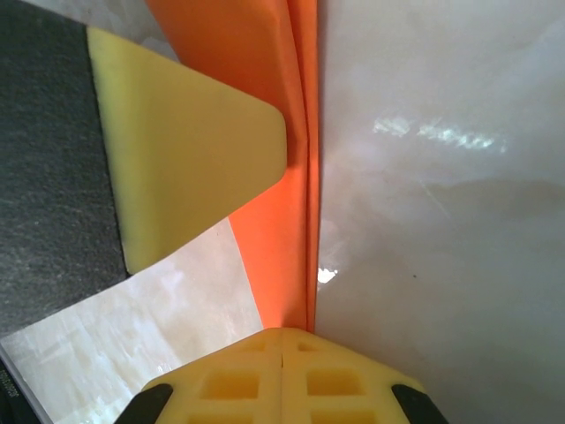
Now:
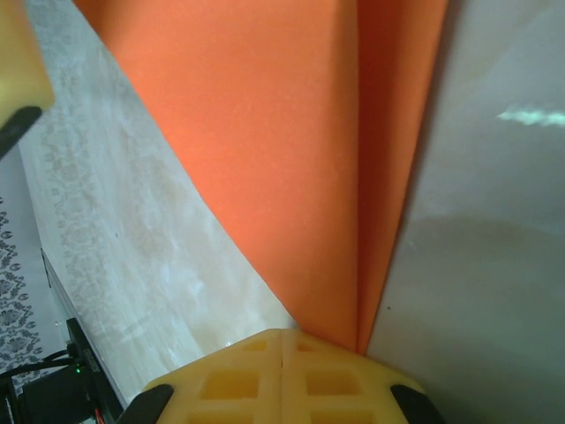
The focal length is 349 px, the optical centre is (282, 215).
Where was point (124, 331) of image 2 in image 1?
[61, 341]
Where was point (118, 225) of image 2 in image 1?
hidden
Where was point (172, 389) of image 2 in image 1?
on the gripper
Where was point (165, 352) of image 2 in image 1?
[121, 358]
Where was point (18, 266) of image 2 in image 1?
out of view
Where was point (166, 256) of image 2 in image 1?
hidden
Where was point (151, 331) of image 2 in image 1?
[103, 337]
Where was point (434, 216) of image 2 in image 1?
[468, 182]
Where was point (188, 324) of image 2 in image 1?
[158, 323]
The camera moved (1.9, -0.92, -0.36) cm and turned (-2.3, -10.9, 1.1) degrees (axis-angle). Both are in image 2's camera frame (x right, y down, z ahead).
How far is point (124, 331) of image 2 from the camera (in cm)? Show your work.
Same point in image 1: (61, 341)
Lens distortion: small
With the camera's turn undone = (61, 341) rotated by (2.3, 10.9, -1.1) degrees = (149, 318)
Disparity in x = 149 - 124 = 25 px
Pixels from centre = 149 - 282 = -133 px
Depth = (focal length * move right - pixels from centre * move ahead) / disparity = (349 * 1.9 - (-133) * (-0.36)) / 25 = (663.1 - 47.88) / 25 = 615.22 / 25 = 24.6 cm
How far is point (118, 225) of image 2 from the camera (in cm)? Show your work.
Same point in image 1: hidden, so can't triangulate
Depth by eye ~ 19.6 cm
